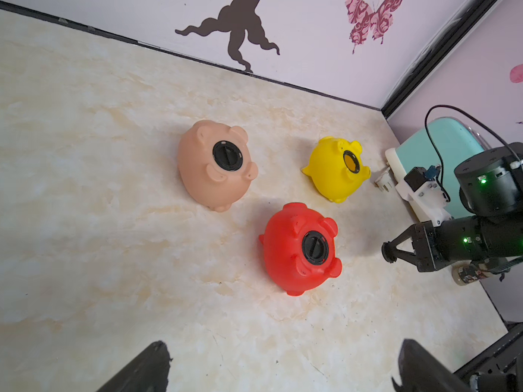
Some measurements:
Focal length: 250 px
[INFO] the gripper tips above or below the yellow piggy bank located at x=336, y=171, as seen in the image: below
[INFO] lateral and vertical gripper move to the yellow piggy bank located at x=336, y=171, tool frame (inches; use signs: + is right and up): [4, -2]
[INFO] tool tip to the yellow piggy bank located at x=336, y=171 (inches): 16
